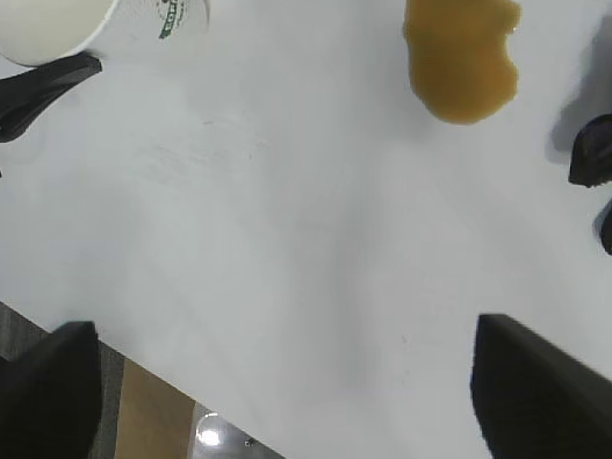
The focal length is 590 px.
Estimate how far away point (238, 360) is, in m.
0.416
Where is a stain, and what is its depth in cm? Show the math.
Pixel: (461, 19)
Opposite edges: (404, 34), (512, 31)
Span in pixels = √((512 - 404)² + (34 - 31)²) = 108 px
Real span ≈ 5.7 cm
Depth = focal length × real span / span in pixels = 590 × 5.7 / 108 = 31.1 cm
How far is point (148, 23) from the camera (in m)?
0.310
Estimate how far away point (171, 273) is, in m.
0.438
